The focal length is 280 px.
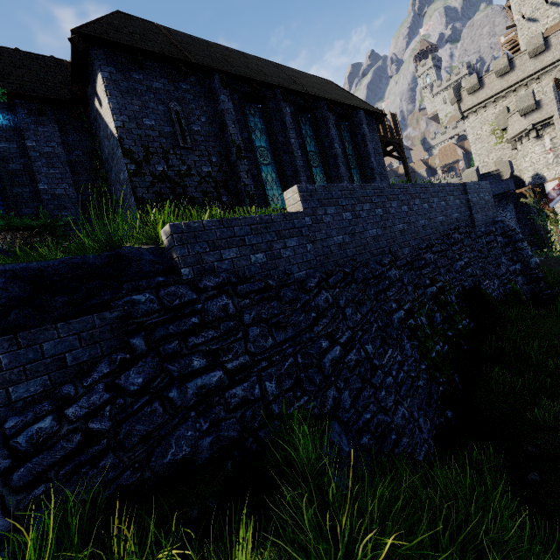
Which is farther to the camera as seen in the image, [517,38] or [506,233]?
[517,38]

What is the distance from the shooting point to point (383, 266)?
7.79 meters

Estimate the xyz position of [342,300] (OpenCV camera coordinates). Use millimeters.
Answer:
(1425, 468, 6379)

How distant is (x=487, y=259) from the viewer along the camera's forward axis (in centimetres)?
1206

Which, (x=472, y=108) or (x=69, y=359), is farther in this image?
(x=472, y=108)

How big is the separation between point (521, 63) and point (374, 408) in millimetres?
45008

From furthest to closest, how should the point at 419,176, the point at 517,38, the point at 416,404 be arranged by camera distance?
the point at 419,176, the point at 517,38, the point at 416,404

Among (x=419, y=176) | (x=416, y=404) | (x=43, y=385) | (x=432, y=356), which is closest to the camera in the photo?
(x=43, y=385)

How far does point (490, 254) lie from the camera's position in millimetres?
12242

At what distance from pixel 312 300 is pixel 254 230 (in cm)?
191

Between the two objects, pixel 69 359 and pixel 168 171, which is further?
pixel 168 171

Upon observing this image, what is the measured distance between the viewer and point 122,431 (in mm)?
3375

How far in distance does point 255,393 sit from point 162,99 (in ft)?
32.8

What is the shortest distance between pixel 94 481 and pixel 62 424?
0.73 meters

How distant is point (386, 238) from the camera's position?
815 centimetres

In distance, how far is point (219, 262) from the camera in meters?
4.89

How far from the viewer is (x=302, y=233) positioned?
6.18 metres

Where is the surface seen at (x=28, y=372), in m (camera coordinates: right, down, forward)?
(-2.93, 1.08, 3.26)

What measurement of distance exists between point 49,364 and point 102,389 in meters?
0.69

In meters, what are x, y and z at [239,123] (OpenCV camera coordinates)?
(-1.60, -6.12, 10.98)

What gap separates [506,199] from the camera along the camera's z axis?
102 ft

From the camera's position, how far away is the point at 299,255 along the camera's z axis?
19.8 ft

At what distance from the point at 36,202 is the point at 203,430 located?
1023cm
